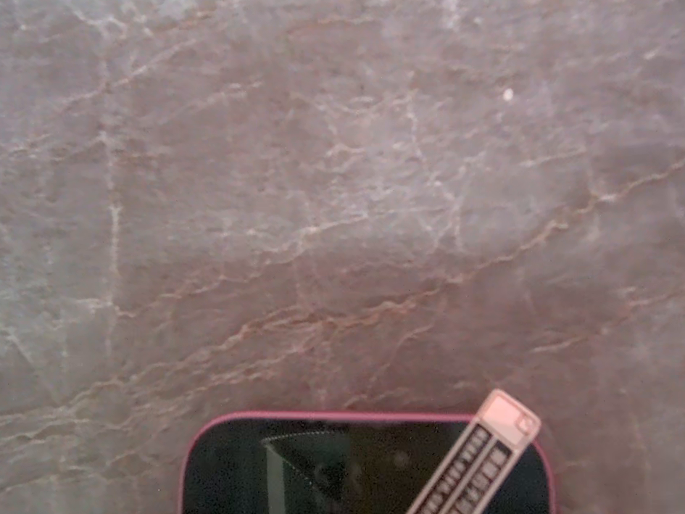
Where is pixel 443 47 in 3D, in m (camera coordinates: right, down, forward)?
(0.024, -0.045, 0.118)

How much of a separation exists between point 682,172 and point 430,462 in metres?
0.080

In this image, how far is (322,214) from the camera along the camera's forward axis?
0.112 m

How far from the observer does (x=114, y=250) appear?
11.6 cm

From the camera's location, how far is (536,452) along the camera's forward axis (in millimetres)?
86

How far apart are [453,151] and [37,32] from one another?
10.6 centimetres

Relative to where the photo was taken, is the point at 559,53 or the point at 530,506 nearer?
the point at 530,506

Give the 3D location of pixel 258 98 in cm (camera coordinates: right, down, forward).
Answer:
(-1.9, -3.4, 12.1)

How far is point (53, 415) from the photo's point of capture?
0.108m

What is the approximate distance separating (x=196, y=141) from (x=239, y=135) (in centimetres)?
1.0

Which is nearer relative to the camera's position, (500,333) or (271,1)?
(500,333)

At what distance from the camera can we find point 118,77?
0.126 metres

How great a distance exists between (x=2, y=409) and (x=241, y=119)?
0.267ft

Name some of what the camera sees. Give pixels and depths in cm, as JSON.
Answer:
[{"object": "floor", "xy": [355, 151], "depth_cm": 11.5}]

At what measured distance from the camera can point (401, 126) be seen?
4.52 inches

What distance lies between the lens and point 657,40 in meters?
0.112

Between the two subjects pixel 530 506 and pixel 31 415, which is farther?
pixel 31 415

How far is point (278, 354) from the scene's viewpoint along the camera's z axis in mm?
106
